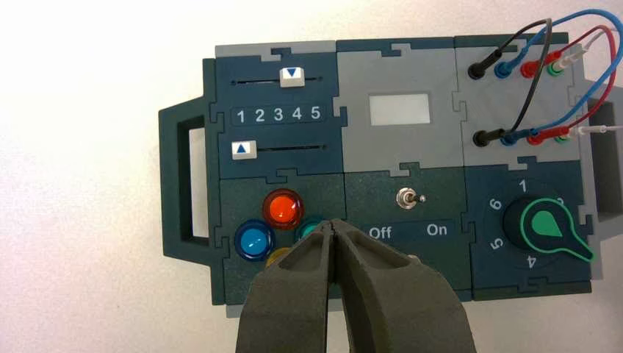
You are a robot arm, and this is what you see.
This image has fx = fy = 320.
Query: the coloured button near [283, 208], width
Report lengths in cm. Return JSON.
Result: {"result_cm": 3.2}
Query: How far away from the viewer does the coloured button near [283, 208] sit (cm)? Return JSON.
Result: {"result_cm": 24.4}
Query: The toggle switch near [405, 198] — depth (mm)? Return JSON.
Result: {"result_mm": 256}
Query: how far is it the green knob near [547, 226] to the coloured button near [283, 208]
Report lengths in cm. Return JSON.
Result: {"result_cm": 19.9}
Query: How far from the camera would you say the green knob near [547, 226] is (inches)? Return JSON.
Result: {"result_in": 9.3}
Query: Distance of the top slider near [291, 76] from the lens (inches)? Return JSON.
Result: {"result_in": 9.7}
